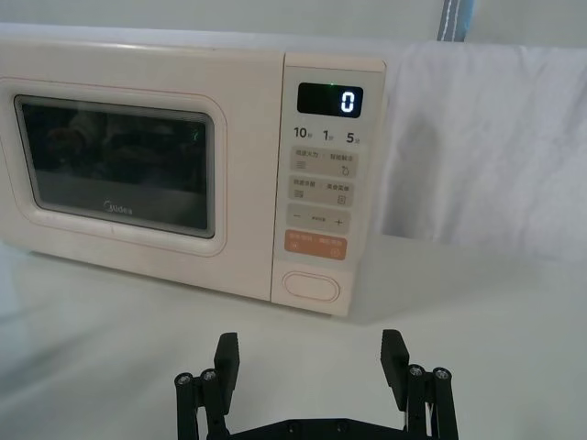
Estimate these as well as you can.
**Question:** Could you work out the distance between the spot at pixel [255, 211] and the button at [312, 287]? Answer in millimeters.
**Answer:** around 94 mm

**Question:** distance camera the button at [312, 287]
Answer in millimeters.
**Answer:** around 358 mm

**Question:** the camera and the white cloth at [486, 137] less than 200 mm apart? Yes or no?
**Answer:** no

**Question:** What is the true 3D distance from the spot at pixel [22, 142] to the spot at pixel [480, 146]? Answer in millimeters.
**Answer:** around 640 mm

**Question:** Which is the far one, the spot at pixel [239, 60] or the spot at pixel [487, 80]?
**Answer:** the spot at pixel [487, 80]

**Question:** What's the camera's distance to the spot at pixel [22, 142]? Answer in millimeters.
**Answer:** around 379 mm

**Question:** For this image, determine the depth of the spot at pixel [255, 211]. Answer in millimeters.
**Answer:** around 344 mm

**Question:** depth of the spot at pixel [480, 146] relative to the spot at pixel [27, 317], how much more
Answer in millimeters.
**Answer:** around 254 mm

